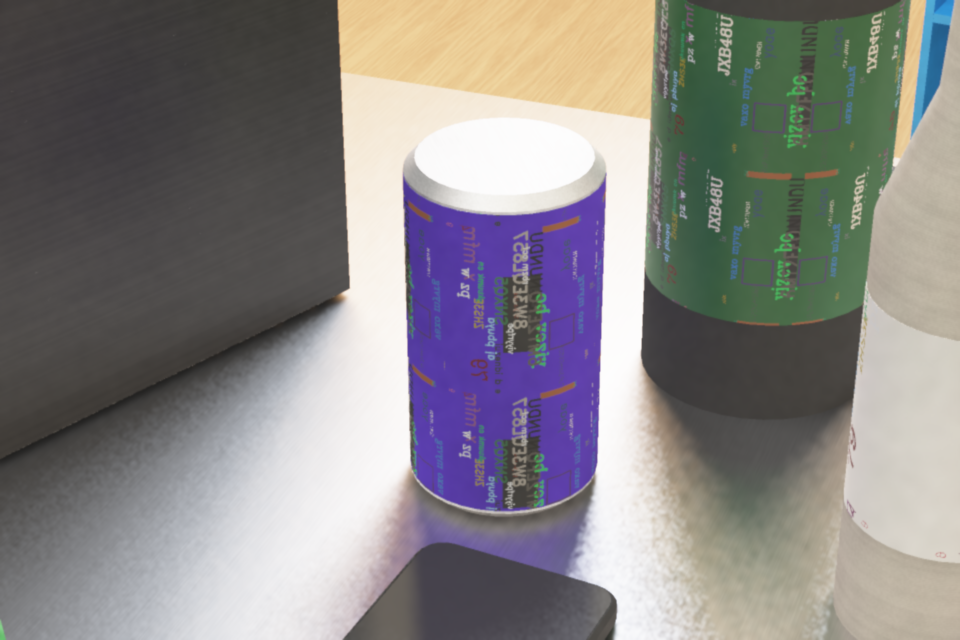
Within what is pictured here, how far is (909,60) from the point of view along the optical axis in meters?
2.770

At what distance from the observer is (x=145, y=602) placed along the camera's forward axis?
62.8cm

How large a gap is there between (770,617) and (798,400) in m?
0.119

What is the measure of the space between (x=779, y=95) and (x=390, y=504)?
192mm

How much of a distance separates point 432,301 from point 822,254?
0.148 metres

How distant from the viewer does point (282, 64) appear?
28.71 inches

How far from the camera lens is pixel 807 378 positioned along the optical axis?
0.713 metres

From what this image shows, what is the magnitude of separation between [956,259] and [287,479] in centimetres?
26.1

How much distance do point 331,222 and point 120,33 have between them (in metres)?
0.140

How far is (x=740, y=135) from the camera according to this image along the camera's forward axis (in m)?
0.666

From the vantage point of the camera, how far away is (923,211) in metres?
0.536

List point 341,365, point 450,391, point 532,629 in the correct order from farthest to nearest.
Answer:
1. point 341,365
2. point 450,391
3. point 532,629

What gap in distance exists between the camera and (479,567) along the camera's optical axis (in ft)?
2.064

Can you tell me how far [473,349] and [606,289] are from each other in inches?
7.22

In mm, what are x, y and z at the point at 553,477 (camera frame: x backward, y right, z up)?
(-660, 25, -53)

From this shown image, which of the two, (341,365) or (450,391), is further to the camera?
(341,365)

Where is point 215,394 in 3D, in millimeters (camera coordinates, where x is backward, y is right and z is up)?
(-736, -99, -28)

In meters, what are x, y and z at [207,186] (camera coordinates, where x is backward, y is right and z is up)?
(-0.723, -0.101, 0.049)

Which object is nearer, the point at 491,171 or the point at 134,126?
the point at 491,171

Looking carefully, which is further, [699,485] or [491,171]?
[699,485]

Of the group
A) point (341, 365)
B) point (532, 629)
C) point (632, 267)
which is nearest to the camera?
point (532, 629)

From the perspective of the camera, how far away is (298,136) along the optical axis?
2.456 ft

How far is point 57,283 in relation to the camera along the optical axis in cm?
68.6
